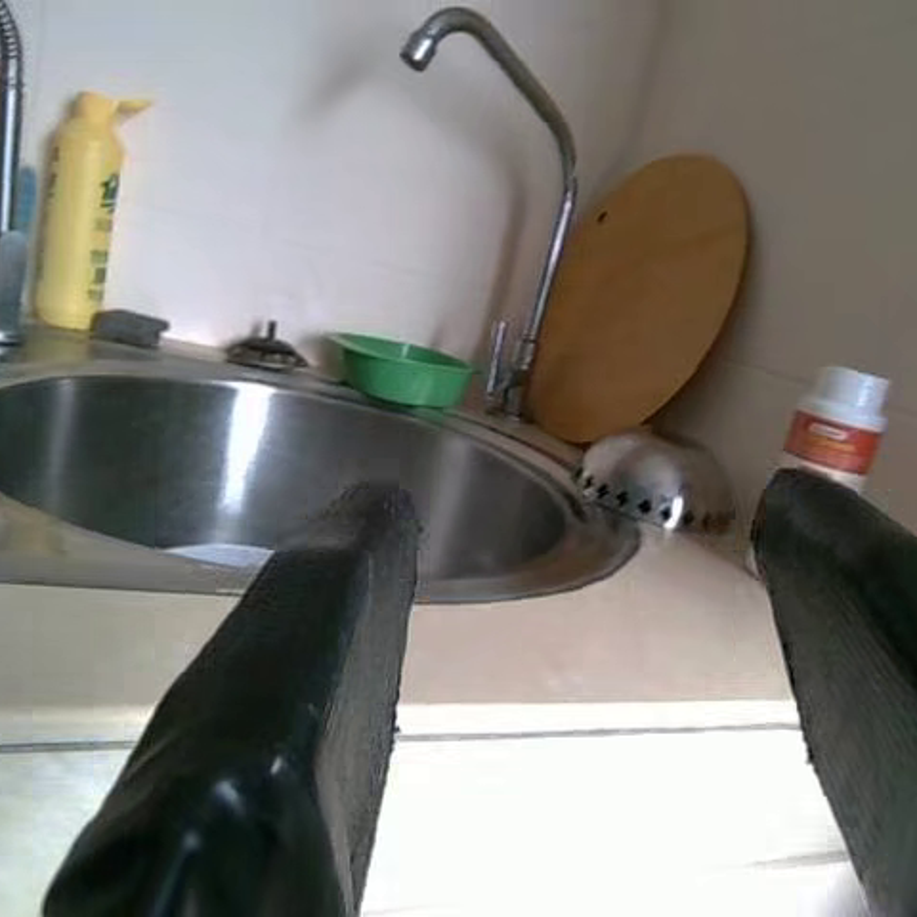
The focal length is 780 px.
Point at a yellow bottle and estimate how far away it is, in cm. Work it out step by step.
Pixel: (81, 209)
Endpoints: (51, 325), (106, 96)
Apparent size = sqrt((106 - 51)**2 + (325 - 96)**2) = 236 px
Actual size ~ 18.4 cm
Depth = focal length * actual size / apparent size = 780 * 18.4 / 236 = 60.8 cm
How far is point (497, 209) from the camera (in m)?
0.787
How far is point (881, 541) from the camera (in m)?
0.077
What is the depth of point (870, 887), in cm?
7.3
